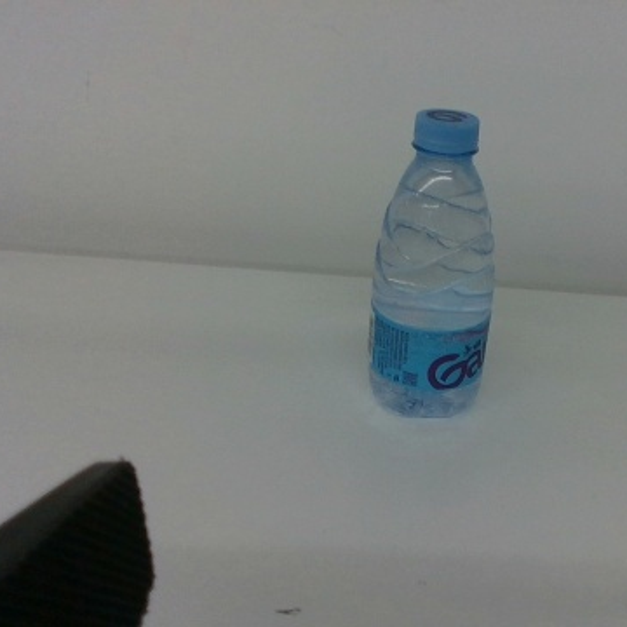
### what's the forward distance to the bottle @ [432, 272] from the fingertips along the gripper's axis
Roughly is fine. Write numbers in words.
Twenty-seven centimetres.

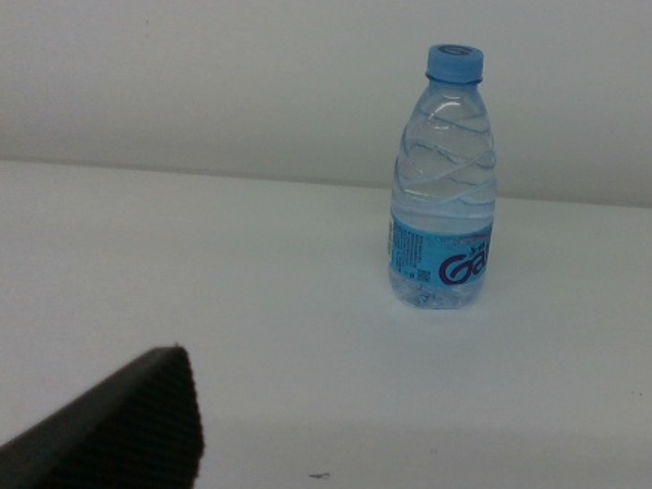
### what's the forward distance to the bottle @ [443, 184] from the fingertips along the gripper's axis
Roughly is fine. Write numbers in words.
Twenty-seven centimetres.

